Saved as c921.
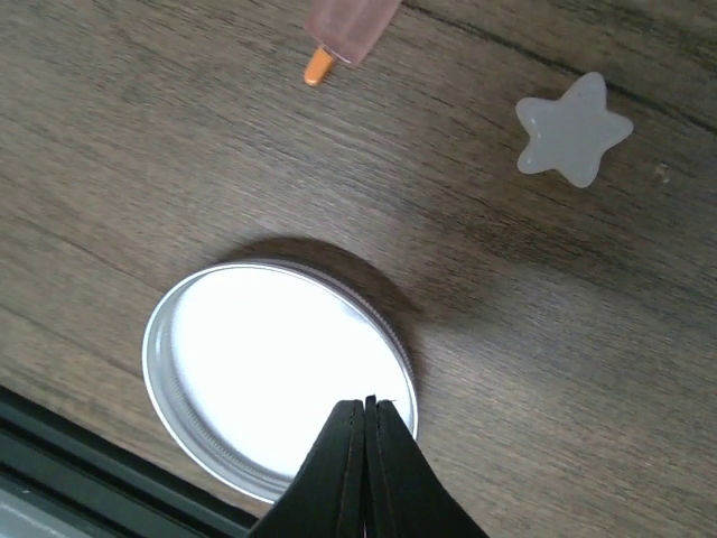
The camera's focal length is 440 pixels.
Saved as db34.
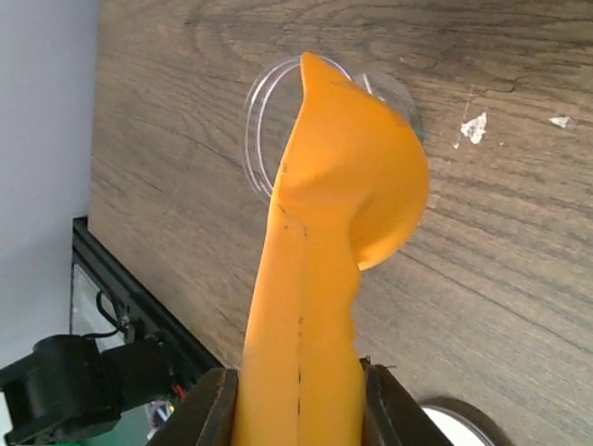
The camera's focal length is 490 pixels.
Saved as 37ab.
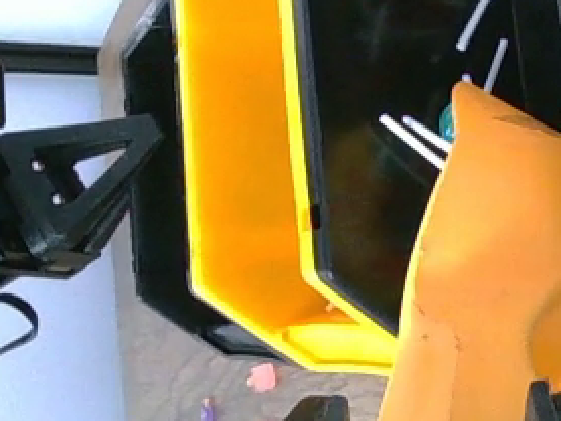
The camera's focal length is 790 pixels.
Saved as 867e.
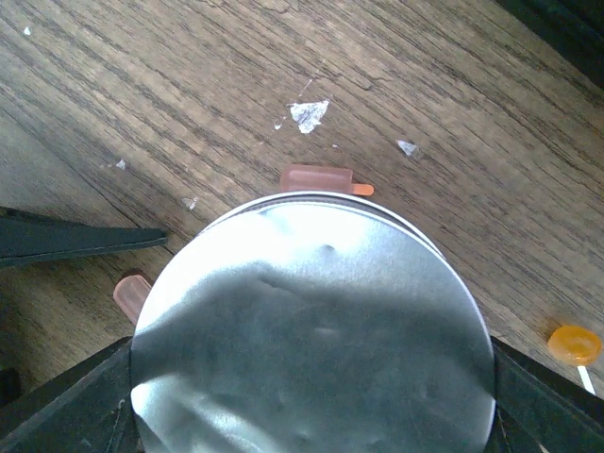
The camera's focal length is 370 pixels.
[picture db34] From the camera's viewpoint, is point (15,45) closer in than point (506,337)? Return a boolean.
False

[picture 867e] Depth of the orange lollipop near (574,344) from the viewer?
13.4 cm

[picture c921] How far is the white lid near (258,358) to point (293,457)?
3.8 cm

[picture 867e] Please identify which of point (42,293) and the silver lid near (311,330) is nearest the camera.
The silver lid near (311,330)

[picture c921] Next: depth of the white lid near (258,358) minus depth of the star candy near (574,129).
4.6 cm

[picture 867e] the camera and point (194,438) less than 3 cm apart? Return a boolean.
False

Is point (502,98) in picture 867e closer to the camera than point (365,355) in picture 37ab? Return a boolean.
True

